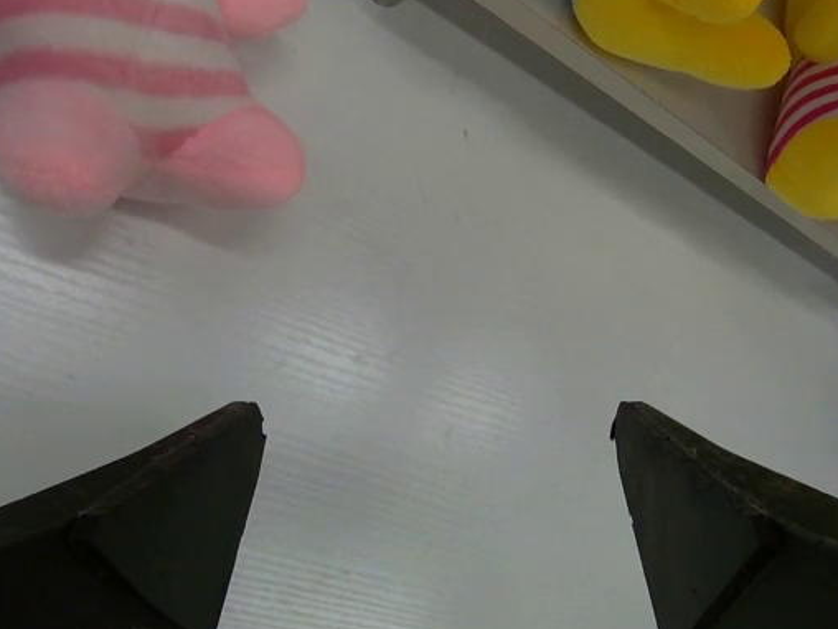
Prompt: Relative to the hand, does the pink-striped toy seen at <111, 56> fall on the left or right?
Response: The lateral correction needed for the pink-striped toy seen at <111, 56> is to the left.

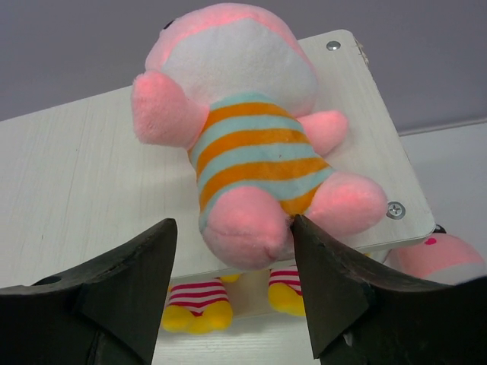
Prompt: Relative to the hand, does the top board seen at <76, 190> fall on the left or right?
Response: The lateral correction needed for the top board seen at <76, 190> is to the left.

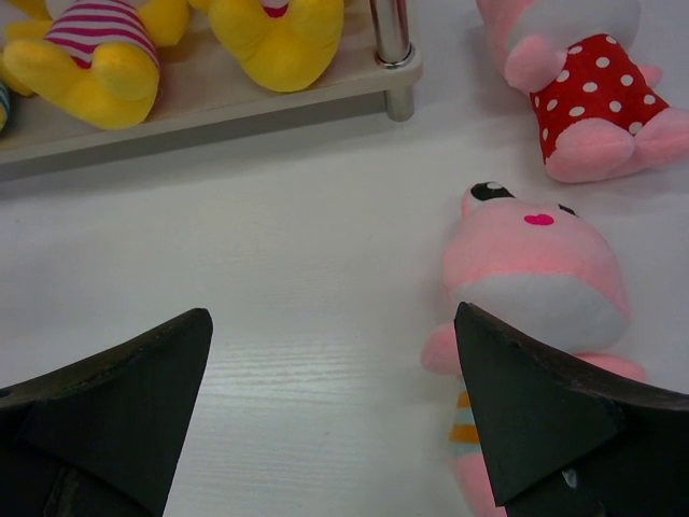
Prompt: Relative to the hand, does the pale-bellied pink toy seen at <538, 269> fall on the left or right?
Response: The lateral correction needed for the pale-bellied pink toy seen at <538, 269> is to the right.

